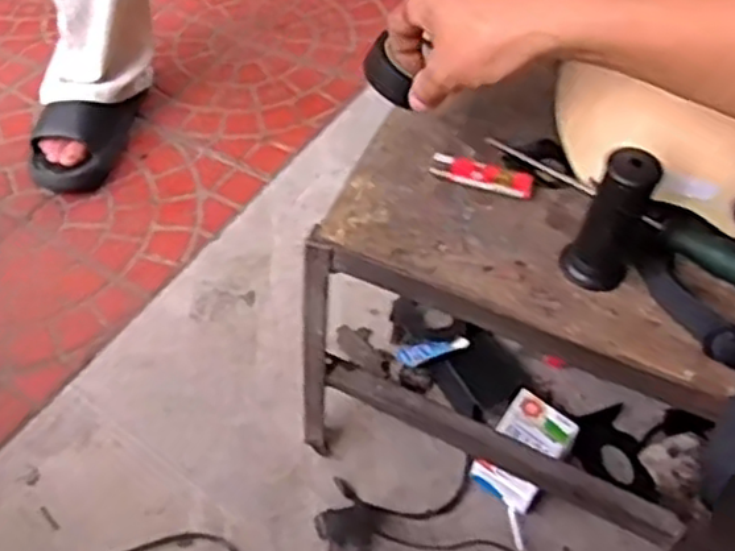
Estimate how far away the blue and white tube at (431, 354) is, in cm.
95.7
